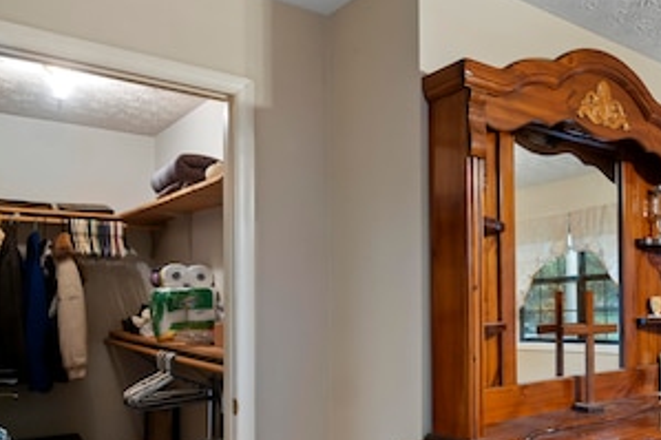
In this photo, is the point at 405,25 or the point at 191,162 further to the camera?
the point at 191,162

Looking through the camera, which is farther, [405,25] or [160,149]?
[160,149]

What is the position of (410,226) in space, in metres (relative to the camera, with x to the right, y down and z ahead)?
(0.27, 0.02, 2.10)

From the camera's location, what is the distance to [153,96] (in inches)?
155

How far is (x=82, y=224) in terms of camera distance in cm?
431

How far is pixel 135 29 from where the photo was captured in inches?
91.4

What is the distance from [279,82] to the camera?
2533mm

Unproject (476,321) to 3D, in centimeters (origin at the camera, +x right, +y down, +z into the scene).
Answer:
(45, 31, 185)

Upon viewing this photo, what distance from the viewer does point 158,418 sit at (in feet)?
14.5

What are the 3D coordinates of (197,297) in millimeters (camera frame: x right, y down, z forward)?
(-696, 445, 3720)

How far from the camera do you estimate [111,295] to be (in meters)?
4.77

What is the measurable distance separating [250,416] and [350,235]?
0.75m

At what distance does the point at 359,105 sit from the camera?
2.42m

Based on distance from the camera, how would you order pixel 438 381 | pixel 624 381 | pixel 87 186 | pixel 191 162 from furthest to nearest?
pixel 87 186 → pixel 191 162 → pixel 624 381 → pixel 438 381

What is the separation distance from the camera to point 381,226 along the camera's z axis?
2.25m

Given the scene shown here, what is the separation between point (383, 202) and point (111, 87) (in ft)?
7.04

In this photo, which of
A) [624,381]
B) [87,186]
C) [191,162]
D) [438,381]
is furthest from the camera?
[87,186]

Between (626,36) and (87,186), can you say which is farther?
(87,186)

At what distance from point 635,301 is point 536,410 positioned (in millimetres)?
718

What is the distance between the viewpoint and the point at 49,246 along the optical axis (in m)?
4.31

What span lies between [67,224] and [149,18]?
2303mm

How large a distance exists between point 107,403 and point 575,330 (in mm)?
3487

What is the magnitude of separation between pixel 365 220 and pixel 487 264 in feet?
1.62
